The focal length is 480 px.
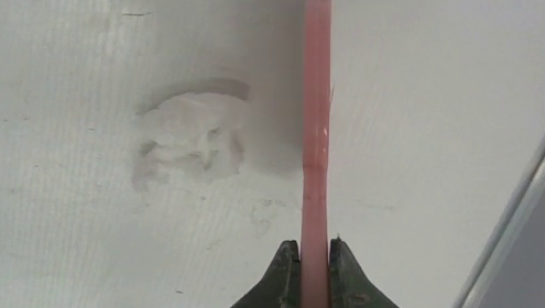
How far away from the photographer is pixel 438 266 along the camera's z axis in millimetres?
357

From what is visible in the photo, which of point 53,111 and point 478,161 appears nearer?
point 53,111

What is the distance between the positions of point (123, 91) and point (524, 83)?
0.256m

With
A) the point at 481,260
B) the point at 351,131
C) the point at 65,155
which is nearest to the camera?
the point at 65,155

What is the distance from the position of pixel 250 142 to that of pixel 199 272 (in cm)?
9.6

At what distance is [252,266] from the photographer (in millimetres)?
325

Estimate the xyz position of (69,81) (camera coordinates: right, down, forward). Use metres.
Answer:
(-0.105, -0.037, 0.263)

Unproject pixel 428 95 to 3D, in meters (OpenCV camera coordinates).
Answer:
(0.102, -0.038, 0.303)

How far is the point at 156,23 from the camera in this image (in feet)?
0.854

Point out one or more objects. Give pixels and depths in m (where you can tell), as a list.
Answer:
- white scrap (191,138): 0.285 m
- pink hand brush (315,110)

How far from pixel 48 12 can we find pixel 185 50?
0.066 metres

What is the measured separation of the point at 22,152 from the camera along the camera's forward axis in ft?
0.891

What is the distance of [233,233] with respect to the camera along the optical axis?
31.3cm

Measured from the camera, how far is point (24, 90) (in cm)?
26.1

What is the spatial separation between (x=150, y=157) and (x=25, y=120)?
0.065 m

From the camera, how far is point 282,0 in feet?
0.876

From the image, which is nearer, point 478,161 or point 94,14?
point 94,14

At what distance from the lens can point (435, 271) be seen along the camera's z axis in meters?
0.358
